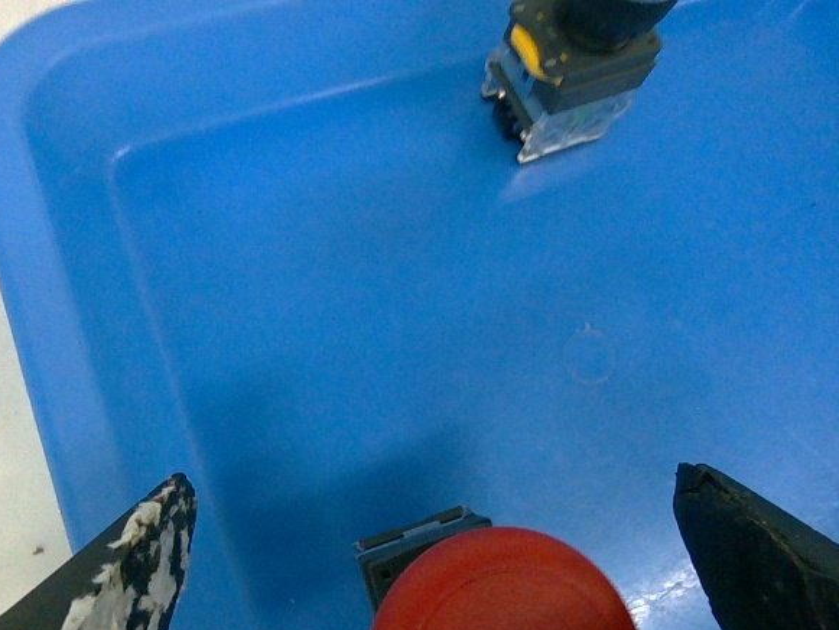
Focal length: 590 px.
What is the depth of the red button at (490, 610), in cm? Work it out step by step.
Actual size ≈ 3.3 cm
Opposite edges: (379, 610), (627, 610)
Apparent size = 627 - 379 = 248 px
Distance = focal length · actual size / apparent size = 590 · 3.3 / 248 = 7.9 cm
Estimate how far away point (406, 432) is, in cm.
15.0
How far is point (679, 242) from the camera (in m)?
0.178
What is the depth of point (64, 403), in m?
0.114
